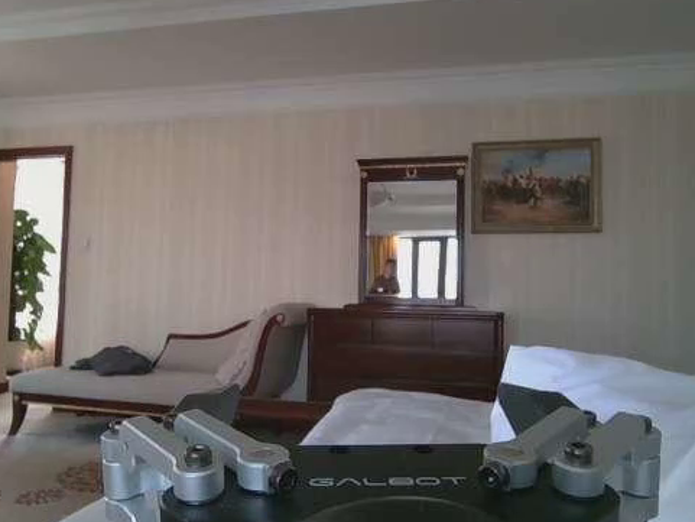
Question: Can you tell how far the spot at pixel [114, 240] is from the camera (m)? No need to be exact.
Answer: The camera sees the spot at pixel [114, 240] at a depth of 4.3 m.

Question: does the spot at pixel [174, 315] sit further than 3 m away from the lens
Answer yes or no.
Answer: Yes

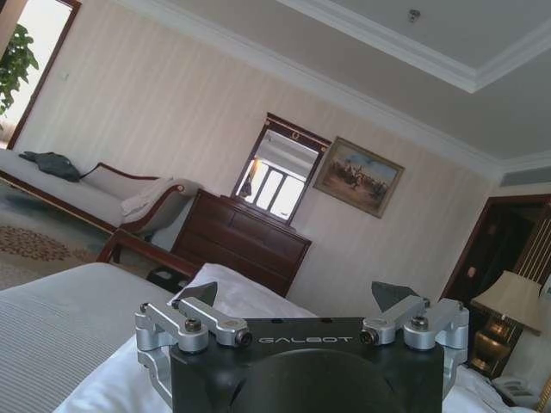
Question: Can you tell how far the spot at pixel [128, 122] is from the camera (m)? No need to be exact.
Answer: The camera sees the spot at pixel [128, 122] at a depth of 3.6 m.

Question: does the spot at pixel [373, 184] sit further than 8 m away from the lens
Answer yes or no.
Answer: No

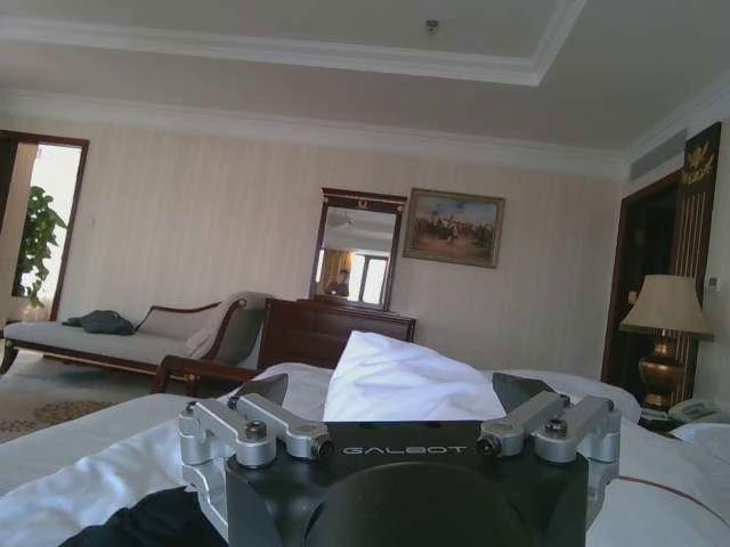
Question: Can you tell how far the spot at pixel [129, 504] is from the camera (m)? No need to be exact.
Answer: The camera sees the spot at pixel [129, 504] at a depth of 0.6 m.

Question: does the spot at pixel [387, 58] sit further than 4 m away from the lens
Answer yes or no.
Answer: No

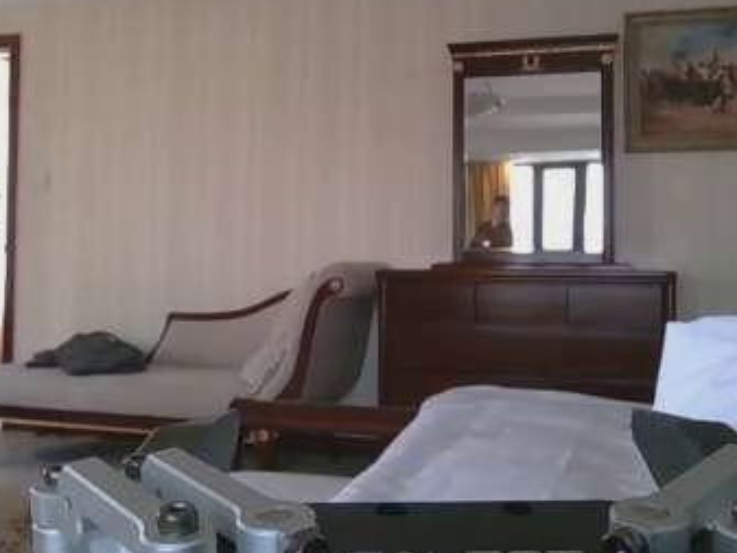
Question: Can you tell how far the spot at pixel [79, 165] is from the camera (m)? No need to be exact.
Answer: The camera sees the spot at pixel [79, 165] at a depth of 4.4 m.

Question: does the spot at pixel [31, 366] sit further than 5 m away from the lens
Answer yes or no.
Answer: No

